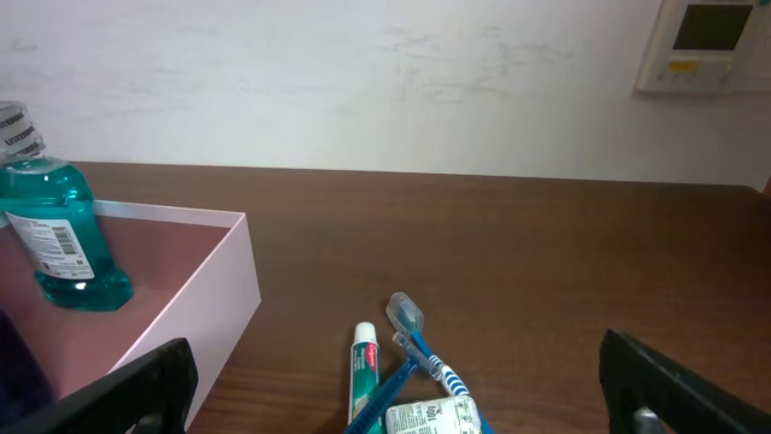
**If the robot moves its gripper to the right, does the gripper move away from the blue toothbrush at pixel (405,315)? Reply YES or NO.**
NO

**Which way, up or down in the image, would the teal bottle at pixel (46,198) have to slide to end up at the blue toothbrush at pixel (405,315)?**
down

**Horizontally in the image, which side of the gripper is the toothpaste tube at pixel (365,369) on?**
left

**To bring the teal bottle at pixel (46,198) into line with the stationary gripper, toward which side of the picture should it be moved?**
right

